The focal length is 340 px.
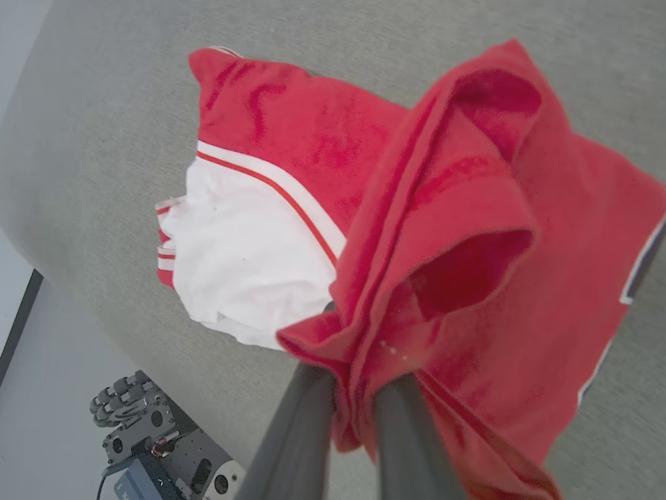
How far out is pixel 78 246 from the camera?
332 millimetres

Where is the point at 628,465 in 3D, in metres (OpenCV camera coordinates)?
(0.136, 0.100, 0.146)

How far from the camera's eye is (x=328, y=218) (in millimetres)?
200

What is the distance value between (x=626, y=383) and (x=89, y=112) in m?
0.466

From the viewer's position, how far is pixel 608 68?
167 millimetres

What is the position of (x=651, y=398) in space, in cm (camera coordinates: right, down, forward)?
(14.5, 6.8, 14.5)

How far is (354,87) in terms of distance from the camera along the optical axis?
0.213 metres

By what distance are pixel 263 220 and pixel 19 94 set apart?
1.396ft

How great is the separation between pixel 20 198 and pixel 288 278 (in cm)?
37.7

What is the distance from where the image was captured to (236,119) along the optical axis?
0.233 m

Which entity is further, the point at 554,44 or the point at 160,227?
the point at 160,227

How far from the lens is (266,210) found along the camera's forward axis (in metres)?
0.224

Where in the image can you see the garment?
[461, 230]

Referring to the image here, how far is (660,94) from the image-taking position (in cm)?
15.7

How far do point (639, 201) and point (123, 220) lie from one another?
355 millimetres

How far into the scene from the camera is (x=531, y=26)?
0.605ft

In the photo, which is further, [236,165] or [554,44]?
[236,165]
